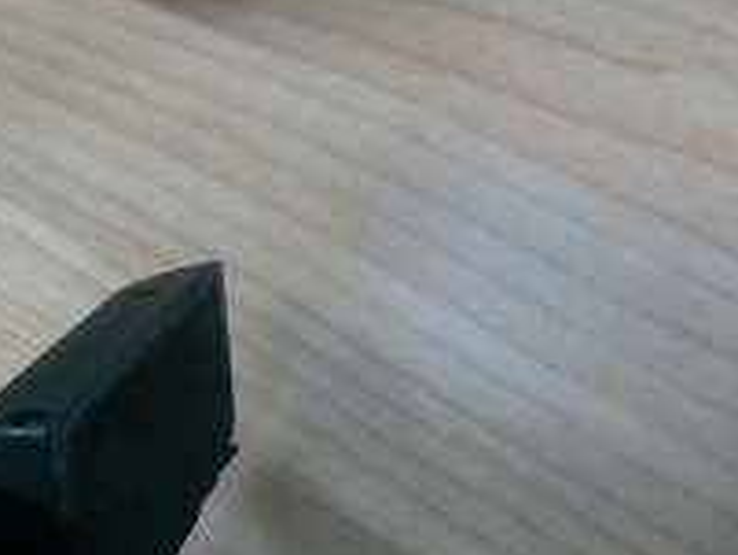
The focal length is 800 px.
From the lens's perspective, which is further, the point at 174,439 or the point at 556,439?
the point at 556,439

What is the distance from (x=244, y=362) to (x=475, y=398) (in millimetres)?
34

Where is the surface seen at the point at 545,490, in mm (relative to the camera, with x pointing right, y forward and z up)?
(23, 102, -28)

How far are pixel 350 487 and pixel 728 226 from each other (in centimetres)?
6.7

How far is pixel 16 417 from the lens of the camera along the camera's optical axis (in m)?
0.066

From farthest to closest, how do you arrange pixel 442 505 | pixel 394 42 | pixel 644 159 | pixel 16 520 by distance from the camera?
pixel 394 42 > pixel 644 159 > pixel 442 505 > pixel 16 520

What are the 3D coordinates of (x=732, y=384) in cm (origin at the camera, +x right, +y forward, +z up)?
(4.9, 10.4, -1.5)

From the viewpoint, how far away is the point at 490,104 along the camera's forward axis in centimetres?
13.4

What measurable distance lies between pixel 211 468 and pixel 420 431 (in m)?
0.028

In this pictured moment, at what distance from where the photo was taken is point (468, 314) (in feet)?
0.380

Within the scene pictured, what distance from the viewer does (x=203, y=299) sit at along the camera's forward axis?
88 mm

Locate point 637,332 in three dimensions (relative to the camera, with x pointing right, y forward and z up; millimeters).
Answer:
(38, 110, -8)

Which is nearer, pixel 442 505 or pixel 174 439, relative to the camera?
pixel 174 439

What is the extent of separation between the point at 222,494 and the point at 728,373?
0.231 feet

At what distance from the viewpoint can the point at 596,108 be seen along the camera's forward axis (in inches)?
5.13

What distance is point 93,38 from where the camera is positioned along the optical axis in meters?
0.159

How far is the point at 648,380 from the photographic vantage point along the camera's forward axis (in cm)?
10.6

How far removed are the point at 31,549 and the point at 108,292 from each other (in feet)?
0.218

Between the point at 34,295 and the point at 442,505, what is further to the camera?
the point at 34,295

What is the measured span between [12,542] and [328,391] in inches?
2.07

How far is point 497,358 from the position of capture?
0.112 metres

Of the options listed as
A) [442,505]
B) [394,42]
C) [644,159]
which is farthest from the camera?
[394,42]

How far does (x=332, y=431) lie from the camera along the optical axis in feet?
0.364
